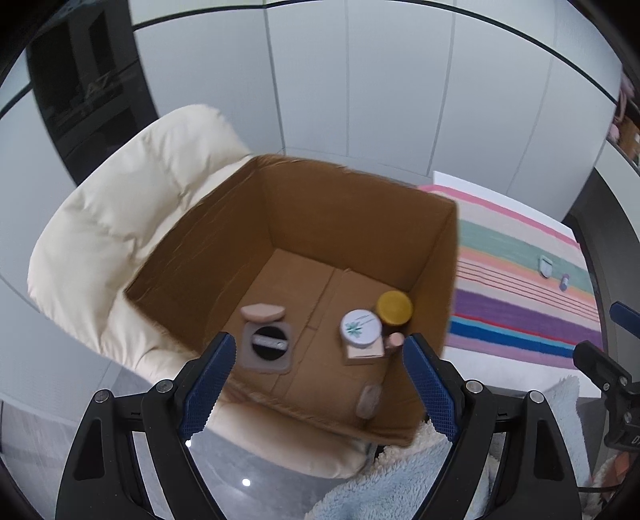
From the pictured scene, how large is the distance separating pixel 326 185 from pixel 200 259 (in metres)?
0.202

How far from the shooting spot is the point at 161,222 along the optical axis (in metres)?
0.385

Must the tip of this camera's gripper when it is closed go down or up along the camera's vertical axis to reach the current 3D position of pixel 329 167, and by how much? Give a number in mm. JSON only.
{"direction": "up", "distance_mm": 171}

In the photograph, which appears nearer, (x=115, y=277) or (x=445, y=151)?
(x=115, y=277)

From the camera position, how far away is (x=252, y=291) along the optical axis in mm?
445

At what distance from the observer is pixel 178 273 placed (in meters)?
0.277

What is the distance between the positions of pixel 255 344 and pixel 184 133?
16.18 inches

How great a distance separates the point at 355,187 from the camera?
312 millimetres

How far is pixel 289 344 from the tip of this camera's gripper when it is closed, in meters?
0.237

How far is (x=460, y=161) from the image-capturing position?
101.6 cm

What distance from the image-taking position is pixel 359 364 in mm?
356

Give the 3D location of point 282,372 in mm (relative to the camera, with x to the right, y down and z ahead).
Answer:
(-53, 152, 344)

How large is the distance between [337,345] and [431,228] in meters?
0.229

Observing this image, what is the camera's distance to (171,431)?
0.162 ft

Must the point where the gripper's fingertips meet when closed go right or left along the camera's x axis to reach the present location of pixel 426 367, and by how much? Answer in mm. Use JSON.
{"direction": "right", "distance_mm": 43}

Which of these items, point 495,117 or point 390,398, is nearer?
point 390,398

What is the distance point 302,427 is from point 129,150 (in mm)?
506

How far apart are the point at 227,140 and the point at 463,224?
1.757ft

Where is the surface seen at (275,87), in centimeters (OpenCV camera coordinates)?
(-23.9, -103.0, 108.4)

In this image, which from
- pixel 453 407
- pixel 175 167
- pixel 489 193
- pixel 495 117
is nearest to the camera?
pixel 453 407

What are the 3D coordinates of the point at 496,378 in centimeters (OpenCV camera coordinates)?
(28.6, 17.2, 28.9)

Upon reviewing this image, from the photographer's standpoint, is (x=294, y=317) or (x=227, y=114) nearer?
(x=294, y=317)

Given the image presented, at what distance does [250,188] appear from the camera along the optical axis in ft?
1.157

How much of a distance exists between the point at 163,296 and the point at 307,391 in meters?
0.243

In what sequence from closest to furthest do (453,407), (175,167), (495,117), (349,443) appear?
(453,407) → (349,443) → (175,167) → (495,117)

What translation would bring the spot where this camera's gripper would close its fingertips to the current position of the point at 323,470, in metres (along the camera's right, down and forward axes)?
(0.006, 0.175, 0.066)

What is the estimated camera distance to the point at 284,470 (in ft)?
1.851
